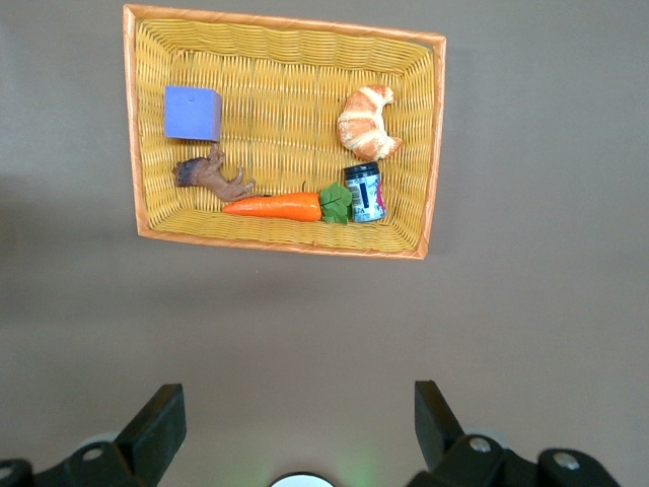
Q: What's the actual width across the purple block?
A: Around 66 millimeters
Q: How much distance lies between the yellow basket at pixel (285, 75) and the orange carrot at pixel (300, 207), point to point?
A: Around 182 millimeters
